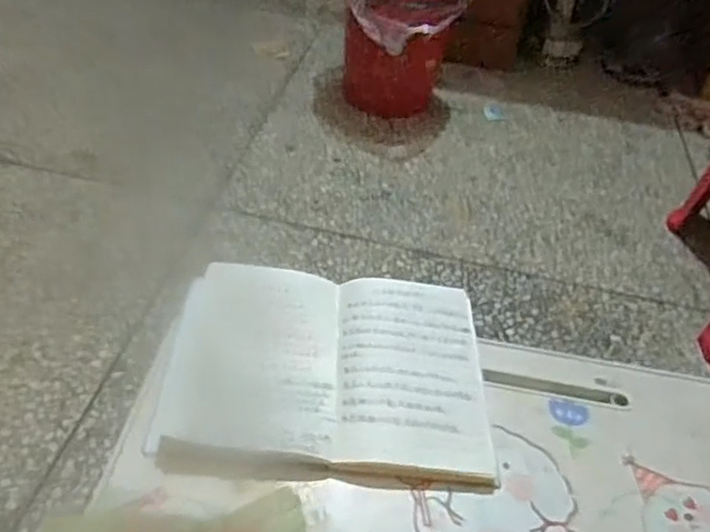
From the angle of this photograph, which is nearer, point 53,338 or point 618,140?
point 53,338

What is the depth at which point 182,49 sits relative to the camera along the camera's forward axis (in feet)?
4.72

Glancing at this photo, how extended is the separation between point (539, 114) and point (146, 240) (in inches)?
33.52

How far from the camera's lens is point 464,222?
44.73 inches

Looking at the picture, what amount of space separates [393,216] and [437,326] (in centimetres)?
52.0

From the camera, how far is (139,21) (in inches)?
59.02

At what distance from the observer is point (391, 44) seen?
3.842 ft

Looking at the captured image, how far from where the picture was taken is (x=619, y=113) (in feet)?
4.79

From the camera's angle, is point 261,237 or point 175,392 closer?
point 175,392

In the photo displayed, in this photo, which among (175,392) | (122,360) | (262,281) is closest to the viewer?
(175,392)

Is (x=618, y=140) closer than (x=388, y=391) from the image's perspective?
No

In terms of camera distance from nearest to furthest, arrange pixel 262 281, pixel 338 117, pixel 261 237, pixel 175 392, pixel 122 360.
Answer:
pixel 175 392 → pixel 262 281 → pixel 122 360 → pixel 261 237 → pixel 338 117

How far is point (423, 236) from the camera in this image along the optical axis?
1106 mm

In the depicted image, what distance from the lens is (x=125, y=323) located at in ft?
2.96

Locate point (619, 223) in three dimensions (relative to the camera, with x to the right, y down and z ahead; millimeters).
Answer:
(461, -76, 1171)

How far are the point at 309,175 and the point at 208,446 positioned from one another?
27.86 inches

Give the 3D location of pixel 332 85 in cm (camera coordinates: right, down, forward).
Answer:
(-4.8, -38.7, 138.5)

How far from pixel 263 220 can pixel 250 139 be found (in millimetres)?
218

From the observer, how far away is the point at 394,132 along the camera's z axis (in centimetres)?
129.0

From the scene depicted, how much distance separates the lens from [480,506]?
53.2 cm

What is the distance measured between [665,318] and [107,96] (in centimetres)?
107.5

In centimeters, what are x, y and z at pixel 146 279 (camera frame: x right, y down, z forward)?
(-31.6, 2.0, 97.0)

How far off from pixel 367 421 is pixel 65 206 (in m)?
0.72
